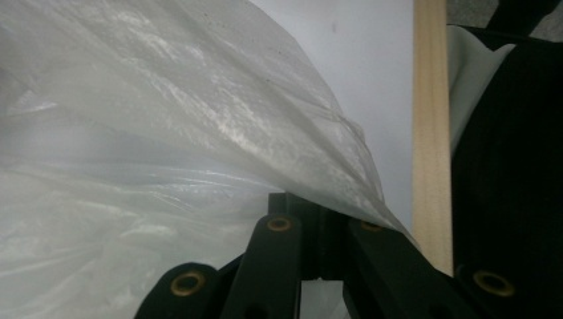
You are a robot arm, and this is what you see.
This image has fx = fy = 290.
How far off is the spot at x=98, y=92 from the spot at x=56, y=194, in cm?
About 5.9 centimeters.
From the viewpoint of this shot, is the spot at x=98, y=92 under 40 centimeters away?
Yes.
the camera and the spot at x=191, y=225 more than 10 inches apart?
No.
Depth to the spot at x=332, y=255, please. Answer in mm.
About 82 millimeters.
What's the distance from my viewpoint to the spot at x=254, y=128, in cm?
About 13.4 centimeters.
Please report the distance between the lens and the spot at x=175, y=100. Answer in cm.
About 15.3 centimeters.
